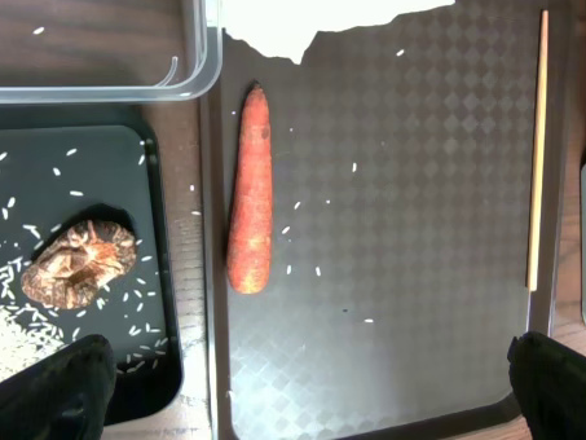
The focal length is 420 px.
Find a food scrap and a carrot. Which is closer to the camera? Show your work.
Food scrap: at (78, 262), depth ~ 25.1 cm
Carrot: at (251, 196), depth ~ 27.7 cm
Comparison: 25.1 < 27.7
Closer: food scrap
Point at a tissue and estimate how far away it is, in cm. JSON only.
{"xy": [324, 5], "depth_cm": 26.5}
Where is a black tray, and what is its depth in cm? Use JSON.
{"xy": [150, 180], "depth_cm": 27.2}
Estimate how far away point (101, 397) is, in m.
0.091
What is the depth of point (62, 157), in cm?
25.4
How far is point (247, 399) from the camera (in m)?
0.312
